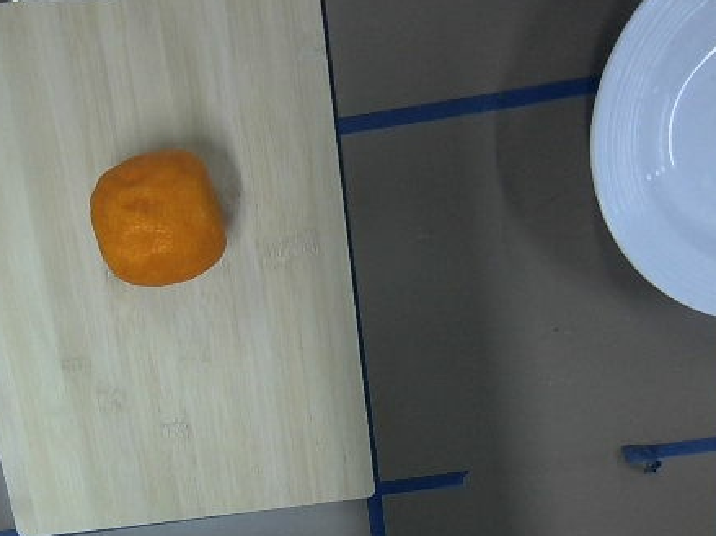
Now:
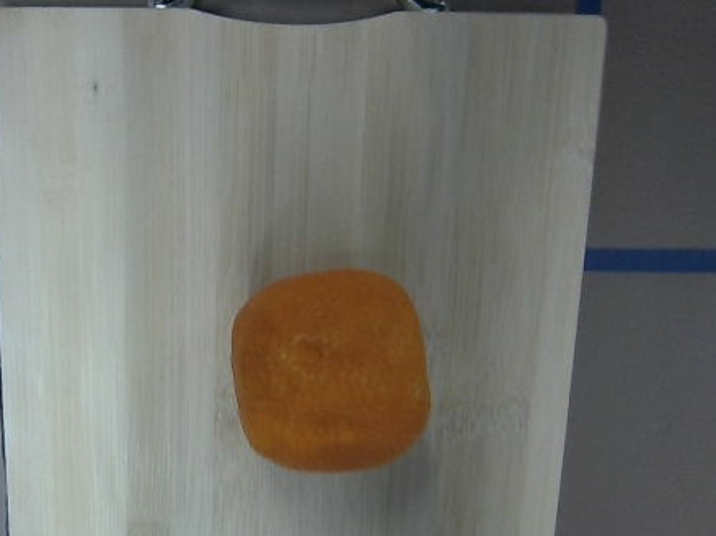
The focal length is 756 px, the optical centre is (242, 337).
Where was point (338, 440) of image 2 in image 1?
[158, 253]
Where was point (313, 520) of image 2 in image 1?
[187, 338]
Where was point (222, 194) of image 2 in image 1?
[80, 119]
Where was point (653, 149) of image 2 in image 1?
[366, 38]
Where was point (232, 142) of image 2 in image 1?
[79, 82]
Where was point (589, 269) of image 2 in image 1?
[345, 131]
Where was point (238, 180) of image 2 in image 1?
[89, 107]
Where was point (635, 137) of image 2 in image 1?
[352, 32]
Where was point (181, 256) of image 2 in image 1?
[61, 166]
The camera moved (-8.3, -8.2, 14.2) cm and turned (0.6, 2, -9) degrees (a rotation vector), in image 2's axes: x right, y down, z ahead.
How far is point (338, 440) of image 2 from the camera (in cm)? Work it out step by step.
Match in image 1: (158, 253)
Lens distortion: small
Without the rotation = (158, 253) rotated by (-0.6, -2, 9) degrees = (145, 246)
Disparity in y = 246 − 440 = -194 px
Pixels from centre = 246 − 337 = -91 px
Depth = (focal length × move down − pixels from centre × move ahead) ÷ disparity = (756 × (-8.2) − (-91) × 14.2) ÷ (-194) = (-6199.2 − (-1292.2)) ÷ (-194) = -4907 ÷ (-194) = 25.3 cm
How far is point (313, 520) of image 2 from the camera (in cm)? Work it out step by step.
Match in image 1: (187, 338)
Lens distortion: small
Without the rotation = (187, 338) rotated by (-0.6, -2, 9) degrees = (160, 335)
Disparity in y = 335 − 520 = -185 px
Pixels from centre = 335 − 337 = -2 px
Depth = (focal length × move down − pixels from centre × move ahead) ÷ disparity = (756 × (-8.2) − (-2) × 14.2) ÷ (-185) = (-6199.2 − (-28.4)) ÷ (-185) = -6170.8 ÷ (-185) = 33.4 cm
